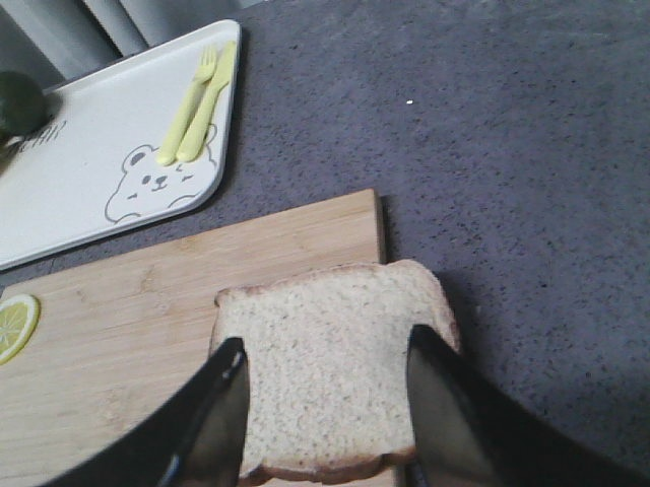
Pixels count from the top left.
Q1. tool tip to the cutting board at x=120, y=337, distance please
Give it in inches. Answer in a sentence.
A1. From the end effector fingertips to the cutting board at x=120, y=337 it is 10.5 in.

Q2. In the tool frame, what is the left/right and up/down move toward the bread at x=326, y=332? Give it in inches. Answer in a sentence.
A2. Aligning the claw with the bread at x=326, y=332 in gripper coordinates takes 0.1 in left and 2.8 in down.

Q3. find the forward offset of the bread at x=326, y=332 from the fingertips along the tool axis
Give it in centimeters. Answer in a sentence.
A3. The gripper's remaining advance to be level with the bread at x=326, y=332 is 13.1 cm.

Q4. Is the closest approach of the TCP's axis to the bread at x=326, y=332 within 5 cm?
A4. No

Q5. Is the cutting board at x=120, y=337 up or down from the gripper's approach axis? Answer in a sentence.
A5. In the gripper frame, the vertical direction toward the cutting board at x=120, y=337 is down.

